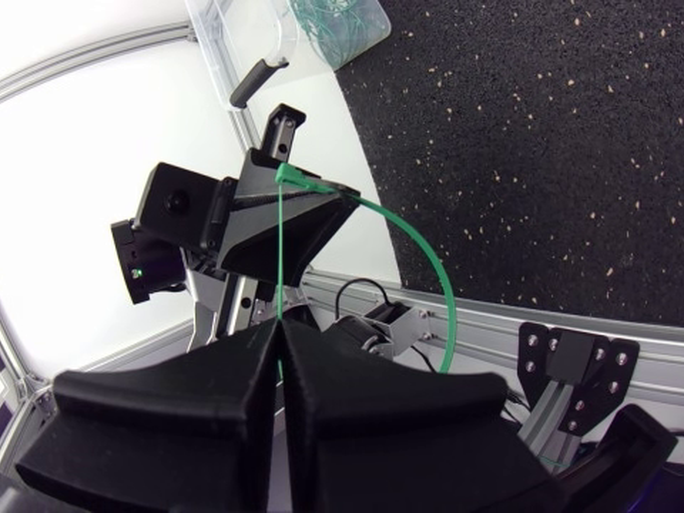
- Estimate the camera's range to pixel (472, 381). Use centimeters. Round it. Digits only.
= 5
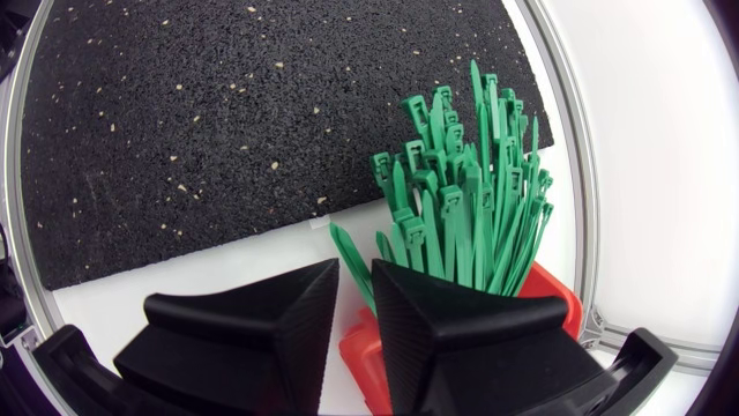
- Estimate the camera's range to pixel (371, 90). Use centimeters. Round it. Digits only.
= 18
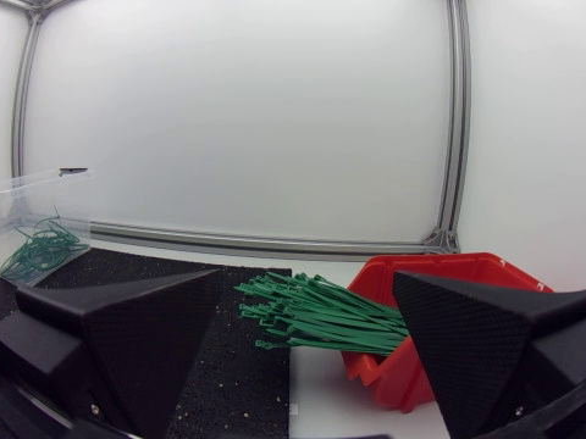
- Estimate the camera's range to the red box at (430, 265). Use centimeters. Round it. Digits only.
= 31
